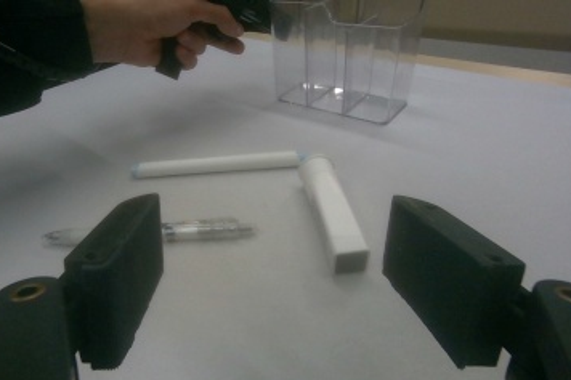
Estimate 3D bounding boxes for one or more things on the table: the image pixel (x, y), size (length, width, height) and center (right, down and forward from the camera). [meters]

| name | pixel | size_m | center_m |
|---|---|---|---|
| white marker | [348, 250] | [0.085, 0.021, 0.025] | [0.027, 0.015, 0.228] |

